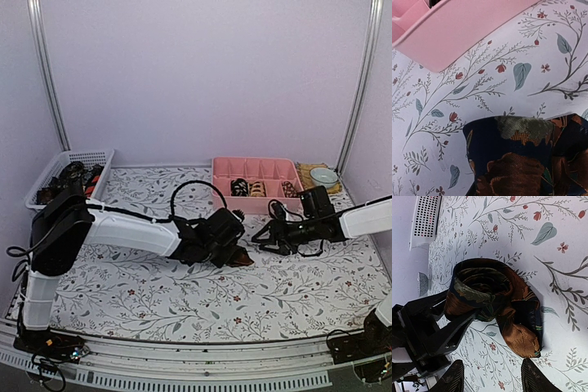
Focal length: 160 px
(1) to get to the coil at x=516, y=170, which way does the gripper go and how far on each axis
Measure in cm.
Solution: right by 0.3 centimetres, up by 3.3 centimetres, back by 1.5 centimetres
